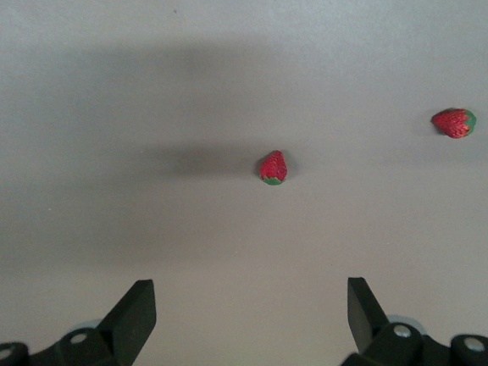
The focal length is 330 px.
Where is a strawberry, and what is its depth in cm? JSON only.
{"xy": [274, 167], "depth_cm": 35.5}
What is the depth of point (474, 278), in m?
0.441
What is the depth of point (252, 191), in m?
0.387
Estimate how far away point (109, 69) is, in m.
0.332
